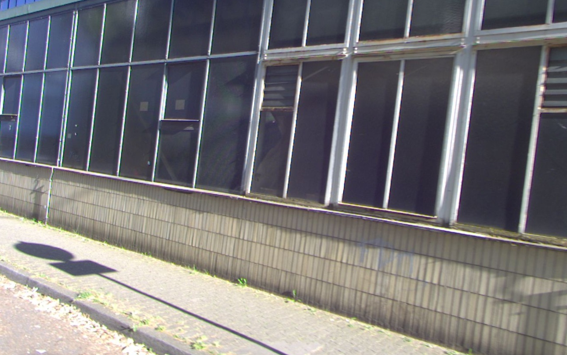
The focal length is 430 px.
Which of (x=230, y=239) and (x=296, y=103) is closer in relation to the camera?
(x=296, y=103)

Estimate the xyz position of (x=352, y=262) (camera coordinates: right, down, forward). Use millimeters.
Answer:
(781, 929, 4857)

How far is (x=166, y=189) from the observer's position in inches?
267

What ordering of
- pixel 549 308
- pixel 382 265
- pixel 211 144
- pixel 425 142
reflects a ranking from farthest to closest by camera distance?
pixel 425 142
pixel 211 144
pixel 382 265
pixel 549 308

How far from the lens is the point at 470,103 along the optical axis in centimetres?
437

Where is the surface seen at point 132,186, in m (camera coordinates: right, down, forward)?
(-2.51, 0.16, 7.28)

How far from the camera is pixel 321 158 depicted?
7.50 m

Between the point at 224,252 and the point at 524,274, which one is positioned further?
the point at 224,252

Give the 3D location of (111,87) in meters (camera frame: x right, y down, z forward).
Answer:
(-3.12, -1.57, 8.03)

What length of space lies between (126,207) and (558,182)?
244 inches

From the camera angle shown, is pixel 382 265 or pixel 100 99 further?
pixel 100 99

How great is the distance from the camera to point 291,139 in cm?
674

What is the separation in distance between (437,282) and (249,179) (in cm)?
281

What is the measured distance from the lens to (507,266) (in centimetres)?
395

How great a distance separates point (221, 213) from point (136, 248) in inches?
77.0

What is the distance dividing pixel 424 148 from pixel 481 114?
6354 millimetres

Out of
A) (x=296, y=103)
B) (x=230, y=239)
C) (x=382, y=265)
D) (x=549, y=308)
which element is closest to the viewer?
(x=549, y=308)

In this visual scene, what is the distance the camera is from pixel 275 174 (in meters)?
6.42

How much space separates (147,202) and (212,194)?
4.88 ft

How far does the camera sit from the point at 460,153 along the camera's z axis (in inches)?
173

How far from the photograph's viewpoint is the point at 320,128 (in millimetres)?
7428

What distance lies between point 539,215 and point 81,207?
742 centimetres

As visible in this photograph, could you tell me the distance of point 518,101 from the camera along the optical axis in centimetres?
409
